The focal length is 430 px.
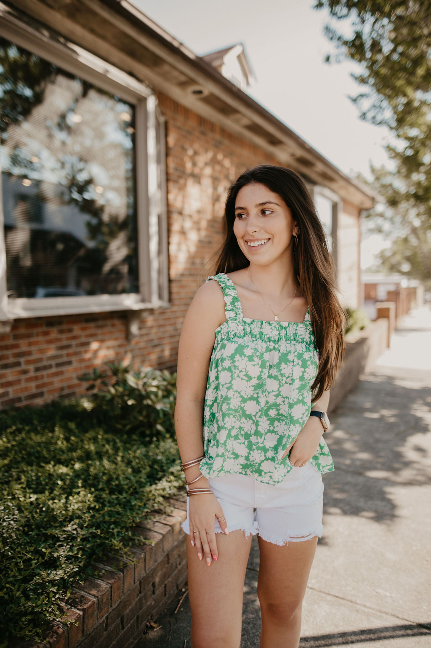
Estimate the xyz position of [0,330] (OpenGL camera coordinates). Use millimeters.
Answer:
(-1628, -48, -3250)

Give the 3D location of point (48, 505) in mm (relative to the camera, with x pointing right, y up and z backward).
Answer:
(-837, -907, -2154)

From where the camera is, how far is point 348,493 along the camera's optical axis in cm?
352

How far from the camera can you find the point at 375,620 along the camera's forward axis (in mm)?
2178

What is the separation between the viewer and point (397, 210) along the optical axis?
37406 mm

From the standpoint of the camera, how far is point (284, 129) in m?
6.49

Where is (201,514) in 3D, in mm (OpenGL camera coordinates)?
(-45, -611, -1381)

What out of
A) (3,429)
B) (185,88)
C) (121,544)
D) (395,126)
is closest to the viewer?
(121,544)

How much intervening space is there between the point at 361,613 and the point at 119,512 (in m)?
1.36

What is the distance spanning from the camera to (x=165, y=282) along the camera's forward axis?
507 cm

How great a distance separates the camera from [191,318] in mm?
1449

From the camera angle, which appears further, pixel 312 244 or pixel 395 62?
pixel 395 62

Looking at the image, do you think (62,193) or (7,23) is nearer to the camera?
(7,23)

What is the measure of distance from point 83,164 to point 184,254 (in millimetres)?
1743

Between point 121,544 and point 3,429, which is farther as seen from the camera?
point 3,429

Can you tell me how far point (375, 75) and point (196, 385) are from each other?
7500 mm

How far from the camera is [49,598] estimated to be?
165 cm

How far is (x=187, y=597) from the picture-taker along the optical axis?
2.35 meters

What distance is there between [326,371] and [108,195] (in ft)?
11.3

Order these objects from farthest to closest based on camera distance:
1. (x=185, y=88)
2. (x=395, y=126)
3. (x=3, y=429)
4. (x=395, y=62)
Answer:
(x=395, y=126)
(x=395, y=62)
(x=185, y=88)
(x=3, y=429)

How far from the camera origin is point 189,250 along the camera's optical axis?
5566 millimetres

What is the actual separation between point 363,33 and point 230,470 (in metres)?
7.35

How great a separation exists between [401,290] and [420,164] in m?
13.8
